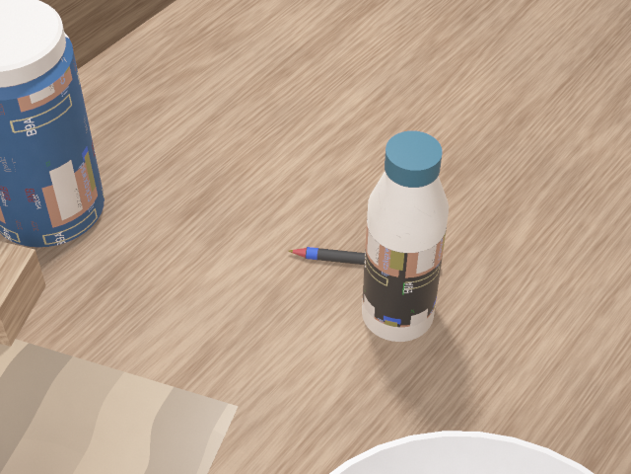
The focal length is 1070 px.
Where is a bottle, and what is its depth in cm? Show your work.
Position in the image: (404, 239)
Edges: (366, 233), (443, 238)
Apparent span = √((443 − 366)² + (238 − 233)²) = 77 px
True span ≈ 4.4 cm
Depth = focal length × true span / apparent span = 1070 × 4.4 / 77 = 61.1 cm
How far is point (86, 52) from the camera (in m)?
2.255
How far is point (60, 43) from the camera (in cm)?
61.5
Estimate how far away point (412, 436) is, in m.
0.531
